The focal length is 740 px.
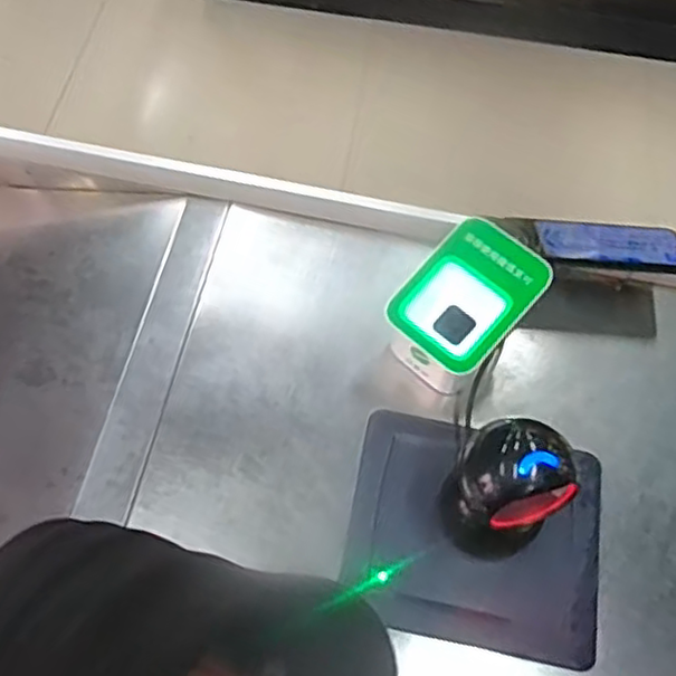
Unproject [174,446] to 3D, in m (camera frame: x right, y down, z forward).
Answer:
(-0.158, 0.104, 0.711)

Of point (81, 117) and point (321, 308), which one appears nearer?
point (321, 308)

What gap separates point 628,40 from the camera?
2.253m

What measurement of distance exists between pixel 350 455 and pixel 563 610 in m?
0.235

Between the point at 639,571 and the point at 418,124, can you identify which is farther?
the point at 418,124

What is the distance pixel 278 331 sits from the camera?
2.567ft

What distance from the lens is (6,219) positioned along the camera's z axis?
915 millimetres

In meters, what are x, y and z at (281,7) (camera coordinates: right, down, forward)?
(-0.180, -1.034, 2.301)

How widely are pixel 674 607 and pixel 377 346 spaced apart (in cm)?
36.4

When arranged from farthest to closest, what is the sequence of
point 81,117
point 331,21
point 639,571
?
point 331,21 → point 81,117 → point 639,571

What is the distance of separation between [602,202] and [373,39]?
0.923 m

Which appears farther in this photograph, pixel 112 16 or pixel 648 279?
pixel 112 16

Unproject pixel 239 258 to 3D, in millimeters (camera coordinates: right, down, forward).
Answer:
(-111, -89, 825)

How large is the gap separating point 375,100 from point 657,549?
5.710 ft

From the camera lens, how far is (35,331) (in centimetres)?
79.3

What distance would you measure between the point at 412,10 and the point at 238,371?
1.868 m

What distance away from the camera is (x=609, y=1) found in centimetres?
215.2

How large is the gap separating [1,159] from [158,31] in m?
1.472

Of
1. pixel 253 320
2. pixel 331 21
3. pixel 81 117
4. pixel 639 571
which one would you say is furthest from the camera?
pixel 331 21

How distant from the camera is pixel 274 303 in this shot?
79.9 centimetres

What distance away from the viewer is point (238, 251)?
83.0cm

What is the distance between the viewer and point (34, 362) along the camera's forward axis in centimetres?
77.5

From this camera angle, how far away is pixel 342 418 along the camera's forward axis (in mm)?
740
